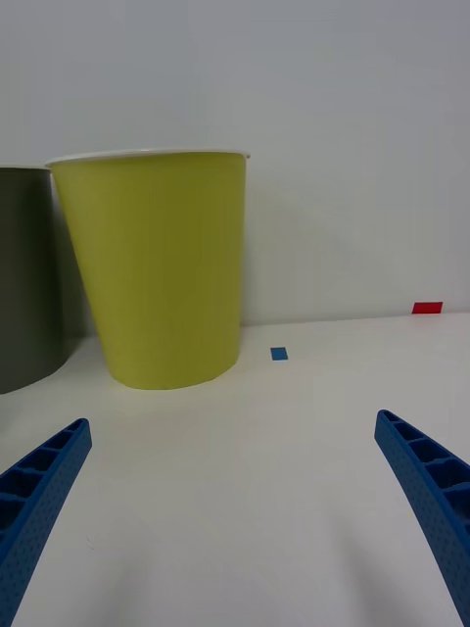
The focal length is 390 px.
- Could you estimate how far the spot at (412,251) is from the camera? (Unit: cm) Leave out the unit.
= 54.4
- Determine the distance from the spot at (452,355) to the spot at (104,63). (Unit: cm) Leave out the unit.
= 53.2
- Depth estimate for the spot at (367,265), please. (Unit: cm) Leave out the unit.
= 54.9
